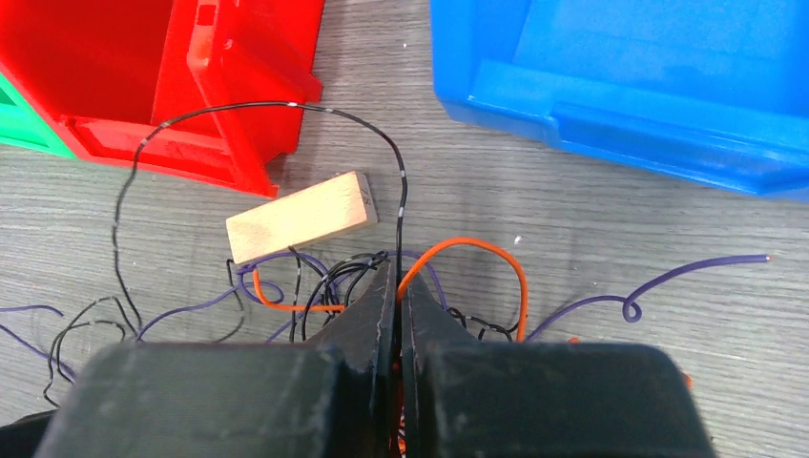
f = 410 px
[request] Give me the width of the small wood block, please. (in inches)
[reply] approx. 1.0 inches
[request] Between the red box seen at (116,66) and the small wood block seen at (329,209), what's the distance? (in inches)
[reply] approx. 5.9 inches
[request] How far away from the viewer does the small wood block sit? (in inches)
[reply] approx. 7.5 inches
